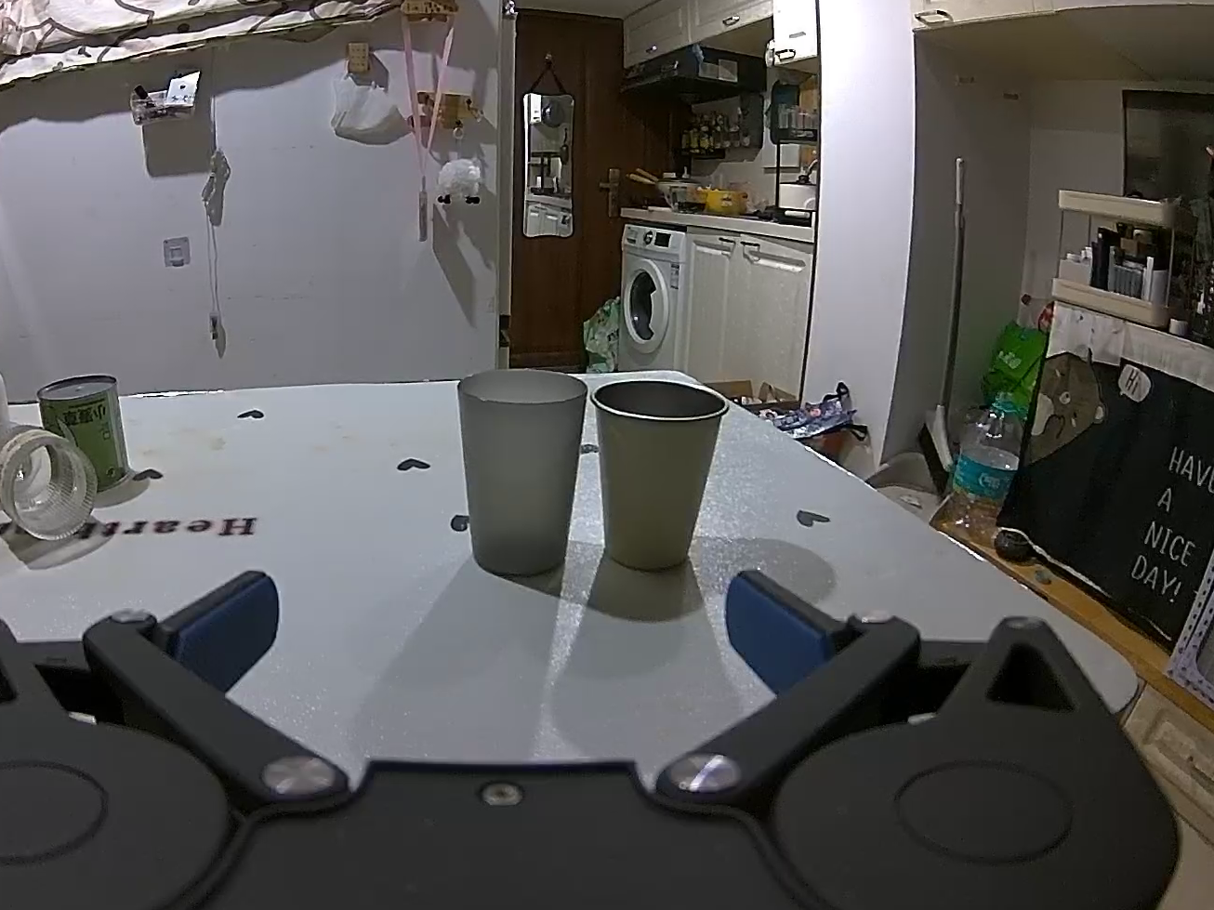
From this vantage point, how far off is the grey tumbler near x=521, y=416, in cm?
36.8 cm
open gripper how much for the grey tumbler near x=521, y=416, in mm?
63 mm
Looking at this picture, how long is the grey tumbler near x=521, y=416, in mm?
123 mm
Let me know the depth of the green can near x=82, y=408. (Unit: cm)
46.9 cm
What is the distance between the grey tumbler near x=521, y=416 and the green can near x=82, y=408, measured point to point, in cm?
35.5 cm
